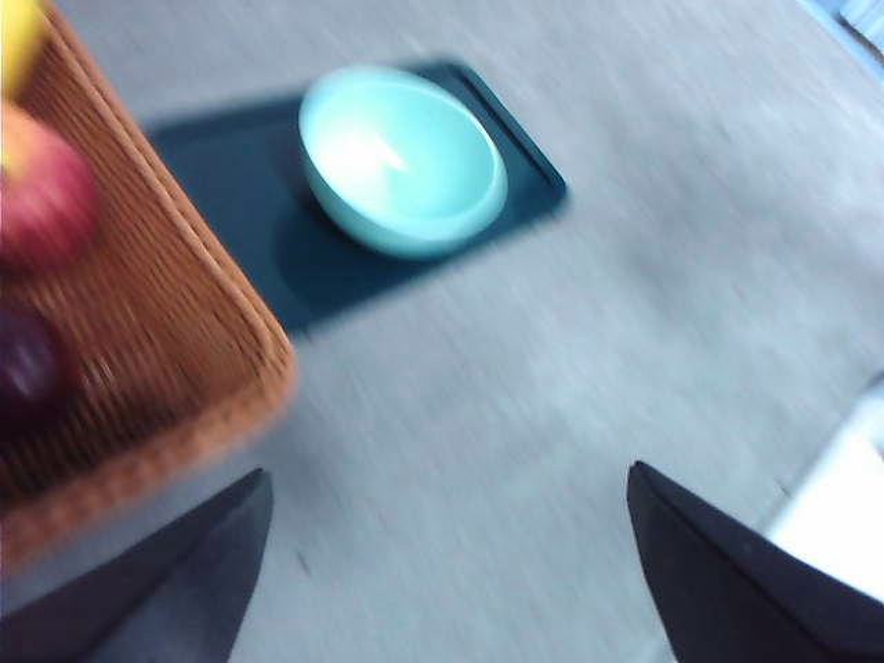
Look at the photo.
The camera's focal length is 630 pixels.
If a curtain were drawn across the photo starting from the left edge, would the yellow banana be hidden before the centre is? yes
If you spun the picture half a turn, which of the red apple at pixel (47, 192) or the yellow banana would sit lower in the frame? the yellow banana
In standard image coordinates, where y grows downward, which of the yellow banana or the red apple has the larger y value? the red apple
